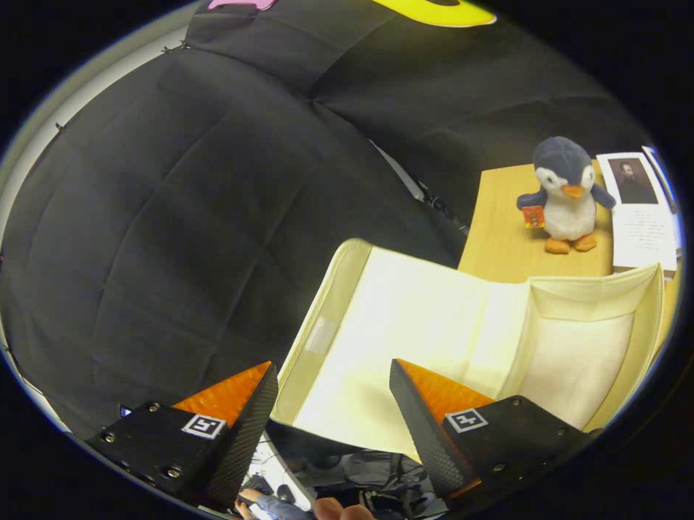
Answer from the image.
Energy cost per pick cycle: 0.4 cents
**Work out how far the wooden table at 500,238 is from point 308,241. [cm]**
Approx. 49.4 cm

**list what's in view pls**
A plush penguin, an open cream box, a printed book or booklet with a portrait, a light wood surface, dark fabric and the gripper's two jaws.

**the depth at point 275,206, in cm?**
Approx. 61.2 cm

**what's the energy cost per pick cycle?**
The energy cost is 0.4 cents per pick cycle.

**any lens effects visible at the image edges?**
Yes, fisheye distortion and black corners.

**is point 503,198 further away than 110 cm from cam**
No

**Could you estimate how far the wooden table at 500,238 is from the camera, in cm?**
Approx. 44.4 cm

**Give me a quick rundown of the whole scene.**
A two-jaw gripper with orange pads is over an open, empty cream-colored box with its lid folded out. Behind the box, a plush penguin stands on a light wood surface next to a book or booklet with a portrait on it. Dark fabric covers most of the background.

